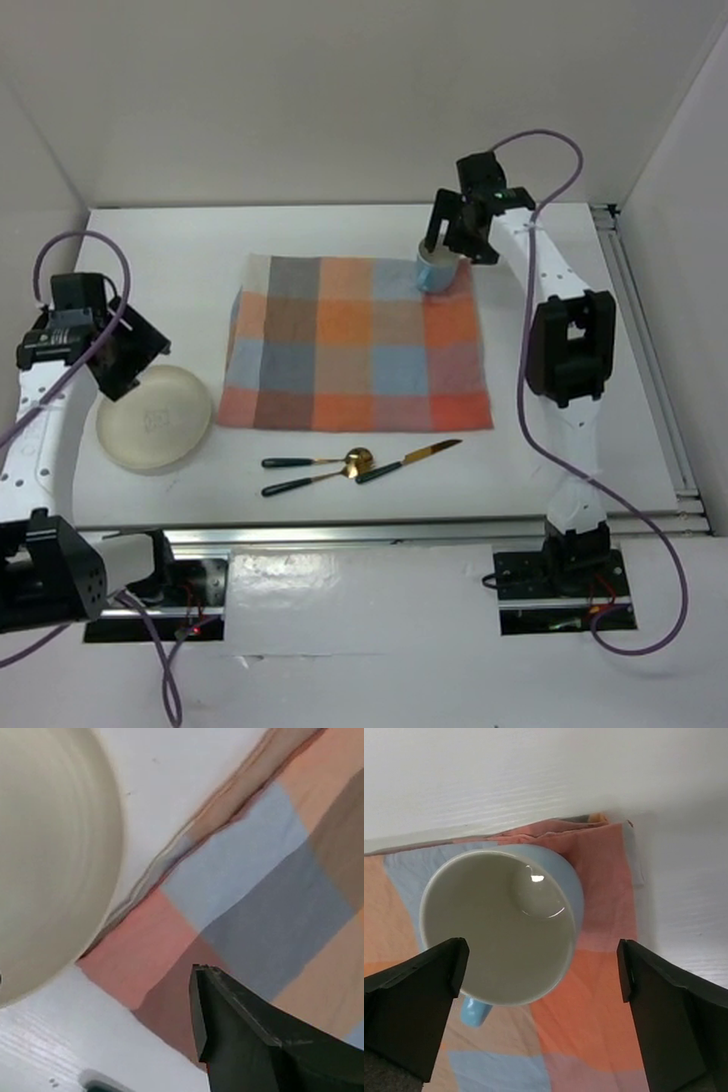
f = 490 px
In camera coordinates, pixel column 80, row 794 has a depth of 0.276 m.
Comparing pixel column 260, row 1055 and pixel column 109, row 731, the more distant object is pixel column 109, row 731.
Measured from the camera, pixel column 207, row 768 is 0.311 m away.
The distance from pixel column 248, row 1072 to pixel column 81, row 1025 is 0.259 m.
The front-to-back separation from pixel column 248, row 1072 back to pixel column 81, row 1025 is 0.240 m.
